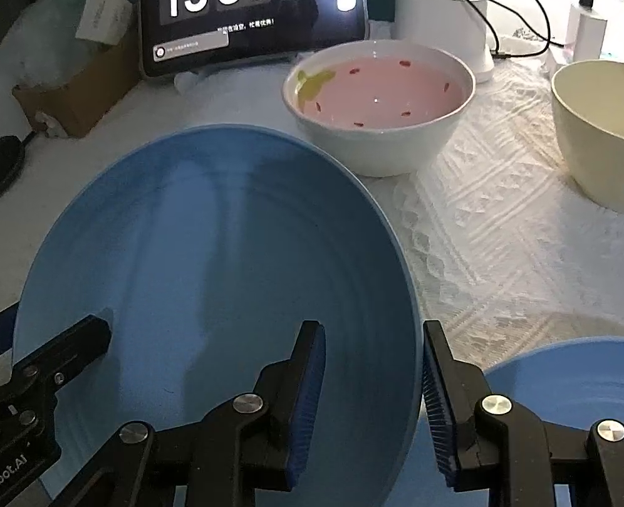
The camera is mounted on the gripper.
From the camera's point of view, is the spot at pixel (335, 123) or the spot at pixel (358, 479) farther away?
A: the spot at pixel (335, 123) B: the spot at pixel (358, 479)

A: the spot at pixel (335, 123)

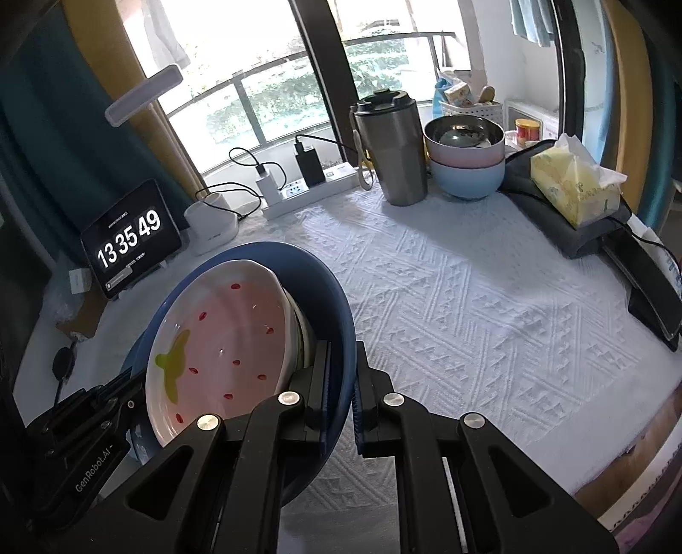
From the camera's point of view, is the spot at pixel (344, 156) or the spot at pixel (174, 235) farther away?
A: the spot at pixel (174, 235) B: the spot at pixel (344, 156)

B: the spot at pixel (344, 156)

